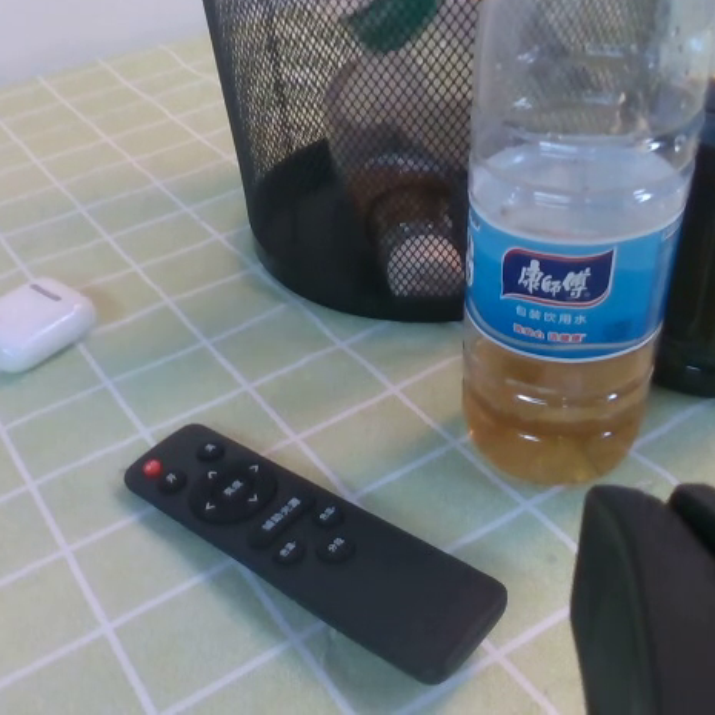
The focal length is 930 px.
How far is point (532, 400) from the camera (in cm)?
31.0
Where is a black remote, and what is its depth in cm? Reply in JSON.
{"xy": [412, 603], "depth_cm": 28.1}
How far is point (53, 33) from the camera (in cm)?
71.6
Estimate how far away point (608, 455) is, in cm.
32.6
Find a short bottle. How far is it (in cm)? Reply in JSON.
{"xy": [594, 62], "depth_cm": 24.4}
